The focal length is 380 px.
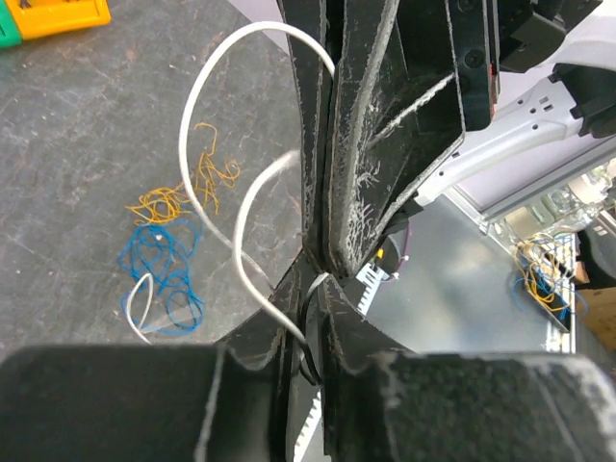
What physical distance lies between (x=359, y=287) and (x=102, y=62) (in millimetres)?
478

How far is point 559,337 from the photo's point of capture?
76.2cm

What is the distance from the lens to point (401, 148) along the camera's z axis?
12.4 centimetres

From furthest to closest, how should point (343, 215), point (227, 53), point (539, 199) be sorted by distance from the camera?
point (539, 199)
point (227, 53)
point (343, 215)

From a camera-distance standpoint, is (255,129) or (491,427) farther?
(255,129)

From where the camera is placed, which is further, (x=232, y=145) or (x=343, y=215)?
(x=232, y=145)

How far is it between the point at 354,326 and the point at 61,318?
1.235ft

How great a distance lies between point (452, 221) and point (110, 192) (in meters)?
0.604

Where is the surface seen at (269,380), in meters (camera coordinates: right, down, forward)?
(-0.008, 0.027, 0.069)

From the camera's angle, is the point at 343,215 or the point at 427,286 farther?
the point at 427,286

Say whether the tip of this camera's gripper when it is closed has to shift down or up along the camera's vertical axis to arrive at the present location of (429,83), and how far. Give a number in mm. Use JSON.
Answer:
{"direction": "up", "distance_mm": 70}

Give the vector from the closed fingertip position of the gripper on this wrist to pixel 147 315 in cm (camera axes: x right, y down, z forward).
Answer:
(-17.5, 7.0, 25.2)

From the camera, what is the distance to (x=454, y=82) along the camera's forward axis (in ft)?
0.424

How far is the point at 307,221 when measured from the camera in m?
0.107

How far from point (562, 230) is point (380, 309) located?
0.508 m

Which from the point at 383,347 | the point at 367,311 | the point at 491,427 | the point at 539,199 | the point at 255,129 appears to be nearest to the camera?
the point at 491,427

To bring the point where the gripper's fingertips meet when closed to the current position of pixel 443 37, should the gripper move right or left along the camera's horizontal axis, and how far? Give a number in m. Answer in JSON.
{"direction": "right", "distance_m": 0.045}

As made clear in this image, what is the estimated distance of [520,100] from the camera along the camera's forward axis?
423 mm

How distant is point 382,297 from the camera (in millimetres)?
574

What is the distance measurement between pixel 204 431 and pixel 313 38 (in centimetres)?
10.6

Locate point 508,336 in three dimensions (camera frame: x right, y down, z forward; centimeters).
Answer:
(35.5, 19.0, 68.2)

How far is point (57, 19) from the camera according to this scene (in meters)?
0.459

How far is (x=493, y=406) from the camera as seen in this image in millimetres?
31

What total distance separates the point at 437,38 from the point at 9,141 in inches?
18.51

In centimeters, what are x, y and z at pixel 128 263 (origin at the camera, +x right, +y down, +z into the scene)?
(-20.5, 3.5, 41.5)

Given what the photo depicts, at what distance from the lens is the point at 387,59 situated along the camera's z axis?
116 mm

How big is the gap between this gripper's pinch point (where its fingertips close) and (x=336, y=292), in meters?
0.033
